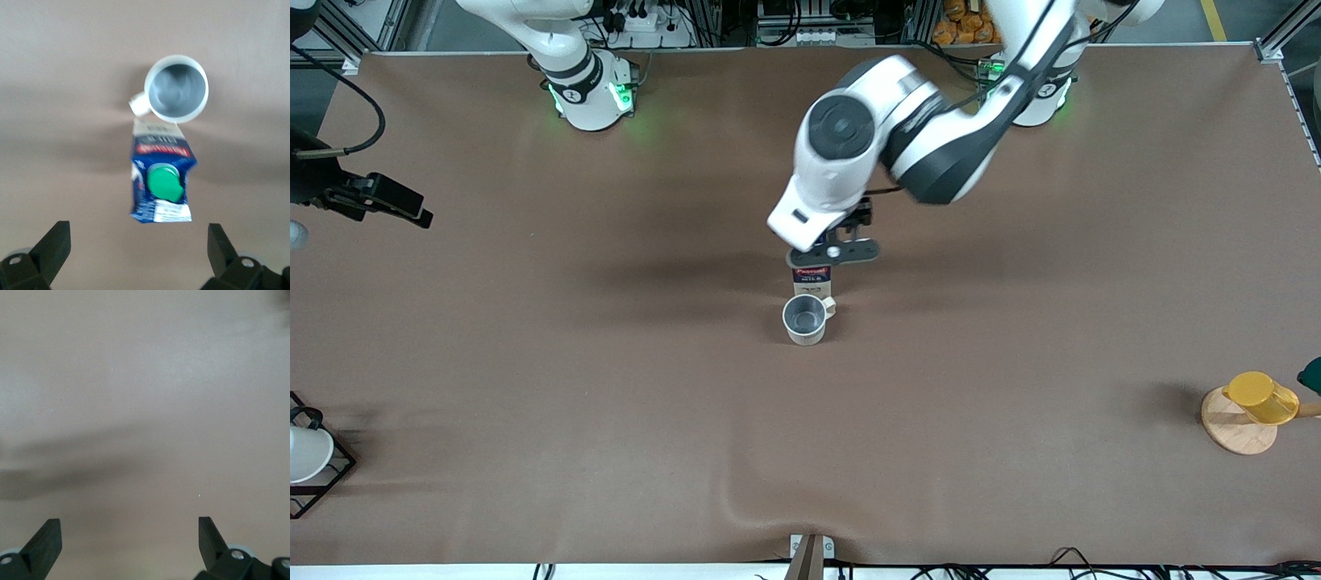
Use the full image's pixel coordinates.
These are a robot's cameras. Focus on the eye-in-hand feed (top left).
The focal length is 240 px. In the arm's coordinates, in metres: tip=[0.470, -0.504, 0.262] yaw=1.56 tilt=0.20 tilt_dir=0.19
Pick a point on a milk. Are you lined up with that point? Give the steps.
Milk: at (161, 183)
Going straight down, the gripper lands at: (140, 189)
Gap right in the image ≈ 0.021 m
Gap up in the image ≈ 0.008 m
Image right, in the arm's axes = (cos(yaw), sin(yaw)) = (cos(1.56), sin(1.56)) = (0.011, 1.000)
Image up, in the arm's axes = (-sin(yaw), cos(yaw)) = (-1.000, 0.011)
Move = gap right * image right + gap up * image up = 0.021 * (0.011, 1.000) + 0.008 * (-1.000, 0.011) = (-0.008, 0.021) m
Target = tip + move = (0.470, -0.504) + (-0.008, 0.021) = (0.462, -0.483) m
Length of the move = sqrt((-0.008)^2 + 0.021^2) = 0.022 m
Lined up (within 0.02 m)? 0.022 >= 0.02, so no
